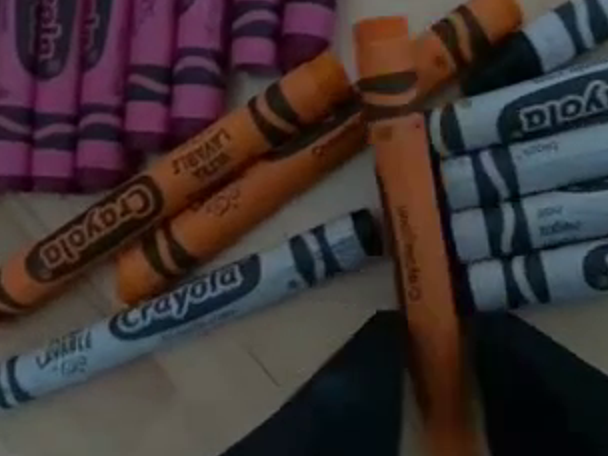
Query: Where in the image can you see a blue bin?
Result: I don't see the blue bin anywhere in the frame.
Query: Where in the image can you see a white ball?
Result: There isn't a white ball in this view.
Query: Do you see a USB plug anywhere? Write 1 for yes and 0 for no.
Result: 0
Query: At which pixel can you see an orange crayon, and how far away, in centimetres?
Result: x=413, y=237, 10cm
Query: Estimate depth: the surface at x=79, y=51. Round it.
Result: 12cm
Query: Judge whether the surface at x=221, y=247 lies more than 8.9cm away from the camera. Write 1 for yes and 0 for no.
Result: 1
